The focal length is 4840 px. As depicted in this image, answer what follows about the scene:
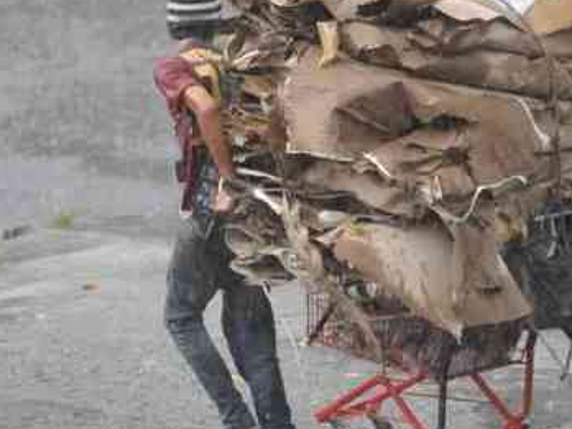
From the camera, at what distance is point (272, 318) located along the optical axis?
1594 centimetres

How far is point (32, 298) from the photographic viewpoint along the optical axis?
69.9ft

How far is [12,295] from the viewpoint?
21.5 meters

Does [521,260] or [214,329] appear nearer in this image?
[521,260]

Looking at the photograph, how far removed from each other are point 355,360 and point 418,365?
3.62 m

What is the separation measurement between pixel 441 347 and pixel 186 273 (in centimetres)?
113

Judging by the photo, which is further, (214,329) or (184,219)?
(214,329)

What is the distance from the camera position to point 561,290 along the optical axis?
580 inches

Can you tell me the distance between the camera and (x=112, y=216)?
24.6 metres

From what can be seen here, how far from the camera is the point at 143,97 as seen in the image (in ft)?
99.4

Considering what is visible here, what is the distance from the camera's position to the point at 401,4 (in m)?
14.6

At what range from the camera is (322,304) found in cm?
1576

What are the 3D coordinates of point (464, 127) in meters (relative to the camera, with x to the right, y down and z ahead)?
(0.53, -0.26, 14.32)

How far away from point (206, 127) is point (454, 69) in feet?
3.08

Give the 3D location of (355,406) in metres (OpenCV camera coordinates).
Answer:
(0.23, 0.62, 15.70)

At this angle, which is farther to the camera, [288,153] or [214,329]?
[214,329]

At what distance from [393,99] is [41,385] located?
4.44 m

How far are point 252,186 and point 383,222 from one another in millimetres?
992

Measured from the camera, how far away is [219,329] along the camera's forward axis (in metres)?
20.0

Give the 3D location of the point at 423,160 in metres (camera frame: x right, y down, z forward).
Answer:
(0.40, -0.16, 14.19)

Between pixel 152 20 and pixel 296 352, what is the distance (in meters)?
16.6
